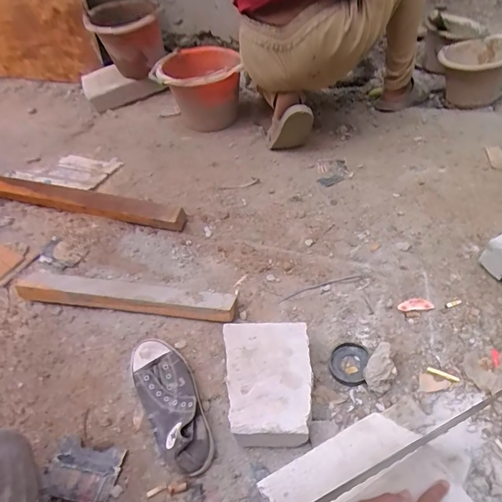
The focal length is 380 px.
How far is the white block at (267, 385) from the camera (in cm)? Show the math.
Edges: (267, 322), (267, 448)
Actual size across the line of sight ≈ 22.6 cm
Size in the image = 448 − 322 = 126 px
Depth = focal length × actual size / size in the image = 380 × 22.6 / 126 = 68.2 cm
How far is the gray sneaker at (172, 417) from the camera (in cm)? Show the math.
Edges: (150, 339), (196, 477)
Actual size across the line of sight ≈ 26.2 cm
Size in the image = √((196 − 150)² + (477 − 339)²) = 145 px
Depth = focal length × actual size / size in the image = 380 × 26.2 / 145 = 68.7 cm
